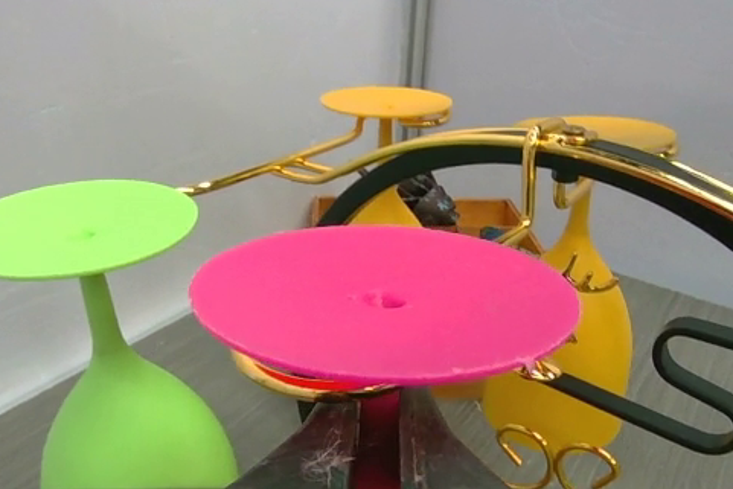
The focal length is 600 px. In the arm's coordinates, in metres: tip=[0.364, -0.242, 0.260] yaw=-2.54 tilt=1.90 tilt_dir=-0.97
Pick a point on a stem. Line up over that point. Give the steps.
Stem: pixel (99, 308)
Going straight down, the gripper lands at: (373, 394)
Offset right in the image ≈ -0.093 m
Offset up in the image ≈ 0.057 m
Image right, in the arm's axes = (cos(yaw), sin(yaw)) = (cos(-2.54), sin(-2.54)) = (-0.824, -0.566)
Image up, in the arm's axes = (-sin(yaw), cos(yaw)) = (0.566, -0.824)
Move = offset right · image right + offset up · image up = -0.093 · (-0.824, -0.566) + 0.057 · (0.566, -0.824) = (0.109, 0.006) m
Target = tip + move = (0.364, -0.242) + (0.109, 0.006) = (0.473, -0.236) m
Distance to move = √(0.109² + 0.006²) = 0.109 m
Lined up before the move (within 0.02 m)? 0.109 ≥ 0.02, so no
